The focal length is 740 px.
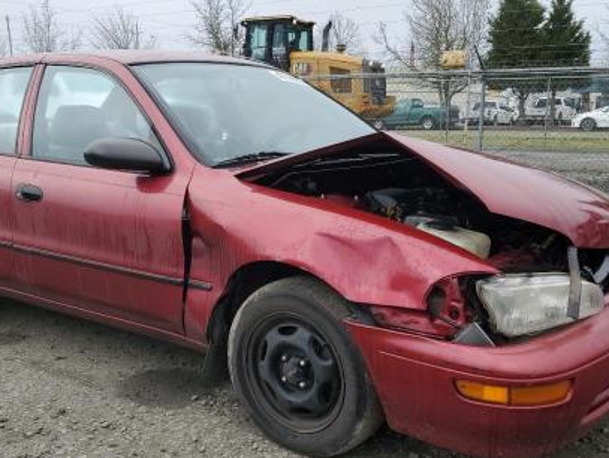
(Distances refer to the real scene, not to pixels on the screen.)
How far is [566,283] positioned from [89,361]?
2401 mm

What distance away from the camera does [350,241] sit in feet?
8.53

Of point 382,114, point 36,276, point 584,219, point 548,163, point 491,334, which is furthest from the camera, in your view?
point 382,114

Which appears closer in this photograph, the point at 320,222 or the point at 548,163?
the point at 320,222

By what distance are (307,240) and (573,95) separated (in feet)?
48.1

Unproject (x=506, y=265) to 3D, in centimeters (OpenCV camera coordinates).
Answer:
(74, 14, 279)

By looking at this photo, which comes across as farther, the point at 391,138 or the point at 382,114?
the point at 382,114

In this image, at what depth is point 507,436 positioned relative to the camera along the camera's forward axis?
7.68ft

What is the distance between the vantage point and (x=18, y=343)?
4.05m

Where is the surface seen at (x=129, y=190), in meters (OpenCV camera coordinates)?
(-0.77, -0.17, 3.19)

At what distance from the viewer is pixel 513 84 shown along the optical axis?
15154 mm

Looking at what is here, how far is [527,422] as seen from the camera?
2312mm

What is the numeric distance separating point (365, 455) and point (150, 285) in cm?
116

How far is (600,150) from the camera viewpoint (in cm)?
1497

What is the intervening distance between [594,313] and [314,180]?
1.27 m

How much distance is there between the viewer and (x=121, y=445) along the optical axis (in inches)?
114

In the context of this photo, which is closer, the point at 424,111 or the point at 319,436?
the point at 319,436

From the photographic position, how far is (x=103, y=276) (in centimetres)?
333

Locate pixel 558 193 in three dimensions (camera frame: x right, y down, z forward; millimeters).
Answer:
(1006, -137, 3040)

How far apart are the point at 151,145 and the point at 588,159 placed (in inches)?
464

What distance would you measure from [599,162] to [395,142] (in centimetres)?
1119

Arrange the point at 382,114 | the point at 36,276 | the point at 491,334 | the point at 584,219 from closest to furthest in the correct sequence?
the point at 491,334, the point at 584,219, the point at 36,276, the point at 382,114

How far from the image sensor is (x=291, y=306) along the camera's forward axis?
2.71m
